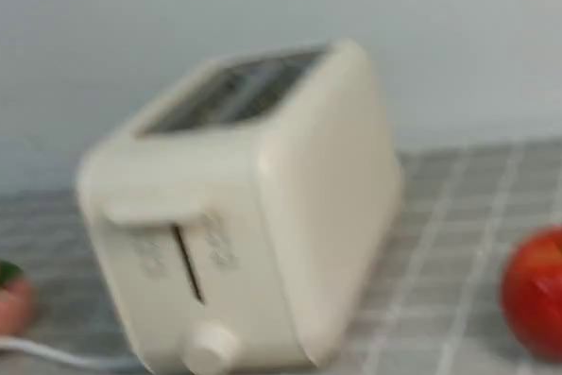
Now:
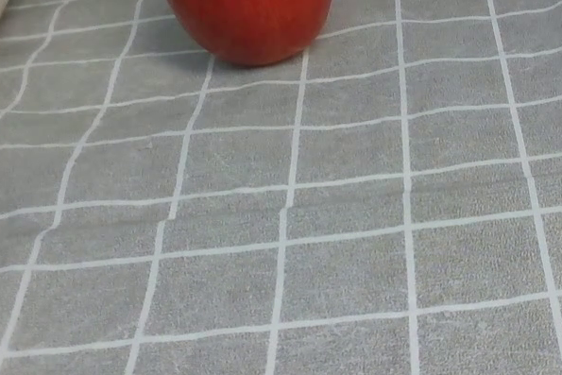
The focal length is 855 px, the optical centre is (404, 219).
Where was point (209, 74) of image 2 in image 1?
[526, 364]
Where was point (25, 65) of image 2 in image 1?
[373, 343]
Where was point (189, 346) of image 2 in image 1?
out of view
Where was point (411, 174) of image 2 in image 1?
out of view
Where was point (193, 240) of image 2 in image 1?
out of view
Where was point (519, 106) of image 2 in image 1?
out of view
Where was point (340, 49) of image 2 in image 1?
out of view
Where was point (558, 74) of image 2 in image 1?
out of view
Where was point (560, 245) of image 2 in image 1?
out of view
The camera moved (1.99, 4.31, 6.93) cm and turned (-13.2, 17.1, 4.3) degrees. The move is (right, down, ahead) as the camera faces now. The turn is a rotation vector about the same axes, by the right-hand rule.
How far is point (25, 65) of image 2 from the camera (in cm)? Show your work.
Same point in image 1: (373, 343)
Lens distortion: small
Without the rotation = (373, 343) rotated by (13.2, -17.1, -4.3) degrees = (109, 157)
Parallax in y = 157 - 65 = 92 px
Pixels from centre = 157 - 219 = -62 px
Depth = (focal length * move down - pixels from centre * move ahead) / parallax = (855 * 4.31 - (-62) * 6.93) / 92 = (3685.05 - (-429.66)) / 92 = 4114.71 / 92 = 44.7 cm
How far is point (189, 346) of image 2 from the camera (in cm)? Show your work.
Same point in image 1: out of view, so can't triangulate
Depth ≈ 29.6 cm
